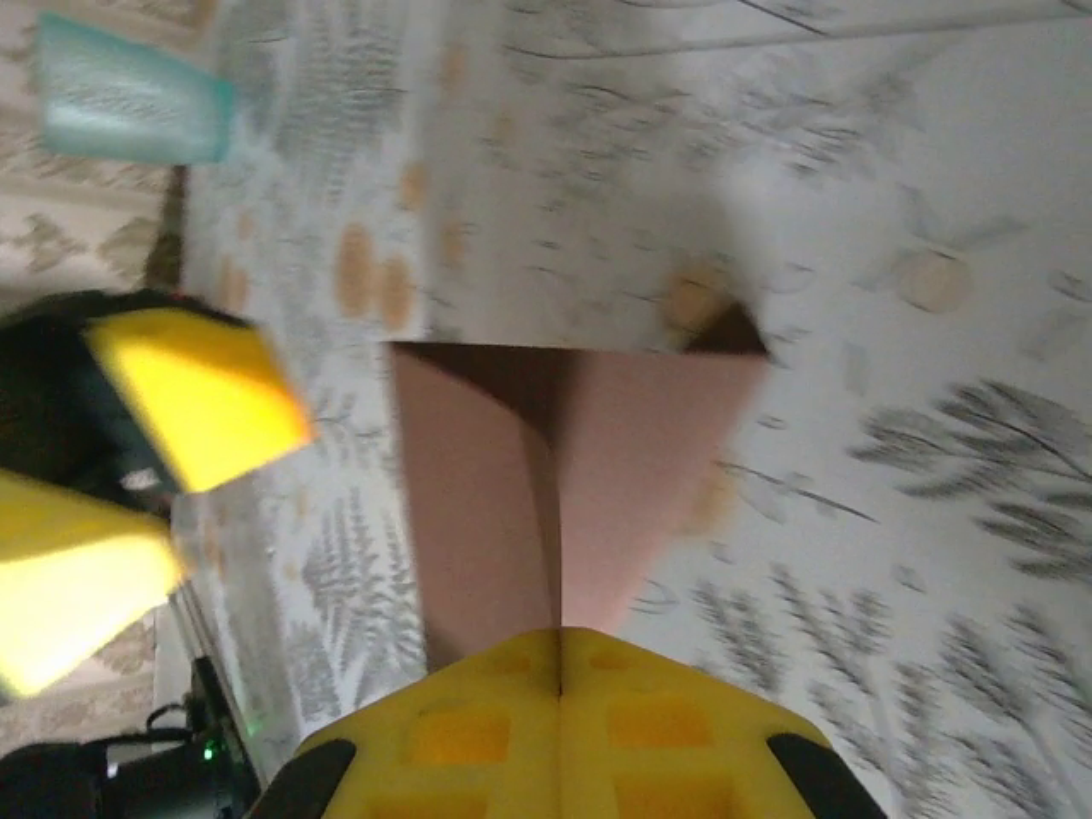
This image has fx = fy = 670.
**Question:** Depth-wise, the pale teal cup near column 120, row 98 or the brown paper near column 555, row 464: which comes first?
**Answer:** the brown paper

